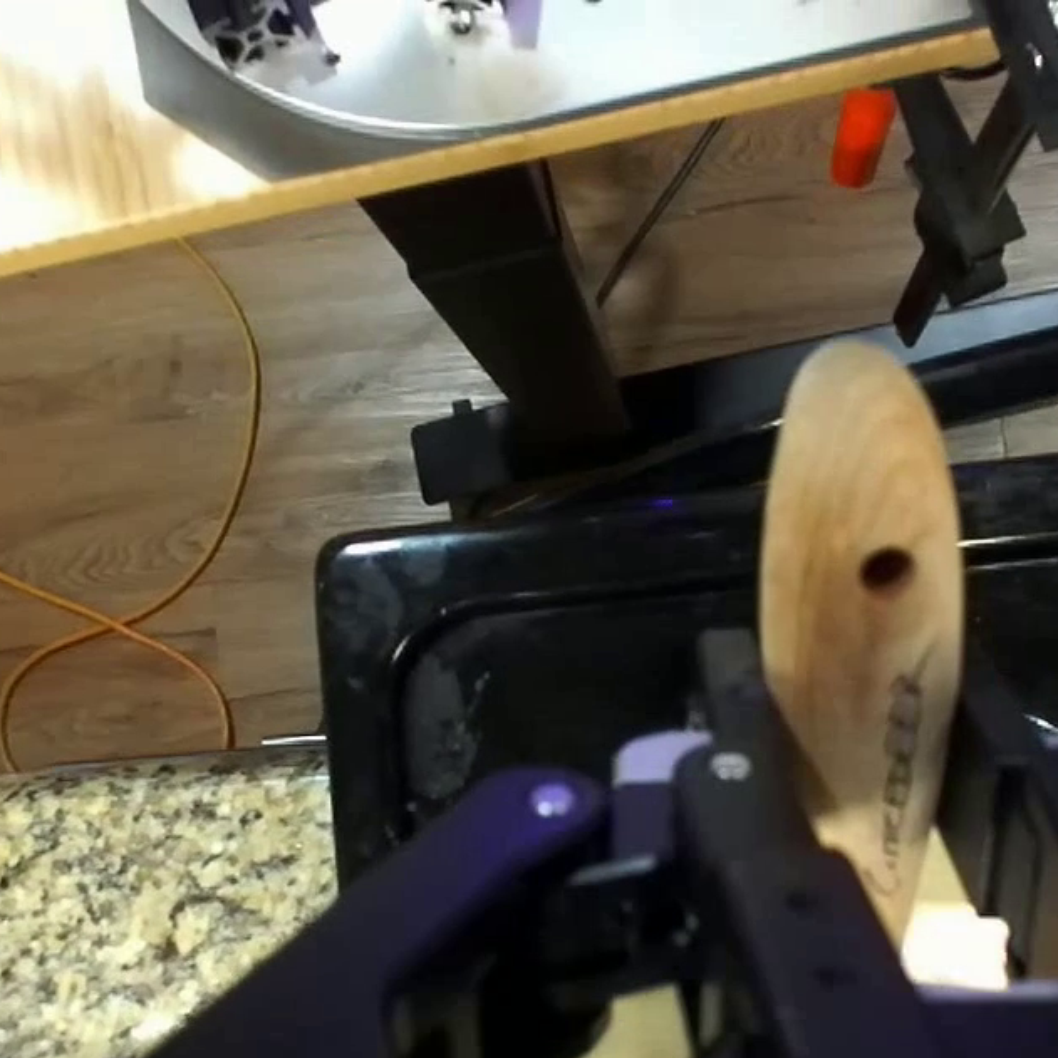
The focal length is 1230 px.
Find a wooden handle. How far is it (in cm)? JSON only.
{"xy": [860, 559], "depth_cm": 14.2}
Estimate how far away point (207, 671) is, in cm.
127.1
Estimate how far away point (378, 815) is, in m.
0.333
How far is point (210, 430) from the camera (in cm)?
128.8
